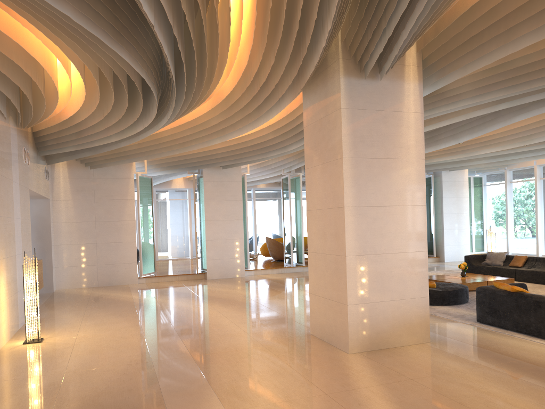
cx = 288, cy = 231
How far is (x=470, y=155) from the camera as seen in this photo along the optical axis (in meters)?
13.9

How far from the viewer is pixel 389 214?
20.4 ft

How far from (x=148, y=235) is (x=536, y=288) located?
11.1 metres

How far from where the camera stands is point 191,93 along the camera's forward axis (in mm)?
7263

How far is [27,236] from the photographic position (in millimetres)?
9445

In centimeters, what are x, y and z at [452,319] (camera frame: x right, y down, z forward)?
(271, 146, 783)

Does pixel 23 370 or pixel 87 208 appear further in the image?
pixel 87 208

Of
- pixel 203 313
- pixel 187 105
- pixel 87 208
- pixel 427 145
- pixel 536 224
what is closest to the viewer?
pixel 187 105

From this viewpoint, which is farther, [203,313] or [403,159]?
[203,313]

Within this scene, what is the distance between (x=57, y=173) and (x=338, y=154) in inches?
420

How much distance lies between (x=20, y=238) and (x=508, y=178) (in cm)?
1674

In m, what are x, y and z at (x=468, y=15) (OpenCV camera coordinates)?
(1.99, -2.40, 5.25)

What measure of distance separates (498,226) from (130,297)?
1458 centimetres

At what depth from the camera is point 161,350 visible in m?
6.54

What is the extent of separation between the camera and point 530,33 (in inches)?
197

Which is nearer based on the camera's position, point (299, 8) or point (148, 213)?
point (299, 8)

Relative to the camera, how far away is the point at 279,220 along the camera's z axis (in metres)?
24.0

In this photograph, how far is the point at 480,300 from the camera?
7.38 meters

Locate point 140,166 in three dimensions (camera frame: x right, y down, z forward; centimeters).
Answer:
(-494, -217, 1568)

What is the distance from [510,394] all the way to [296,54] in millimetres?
4496

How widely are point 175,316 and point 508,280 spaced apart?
7556 mm

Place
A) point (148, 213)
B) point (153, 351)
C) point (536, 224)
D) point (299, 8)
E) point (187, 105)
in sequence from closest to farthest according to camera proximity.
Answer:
point (299, 8)
point (153, 351)
point (187, 105)
point (148, 213)
point (536, 224)

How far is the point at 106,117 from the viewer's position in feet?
29.9
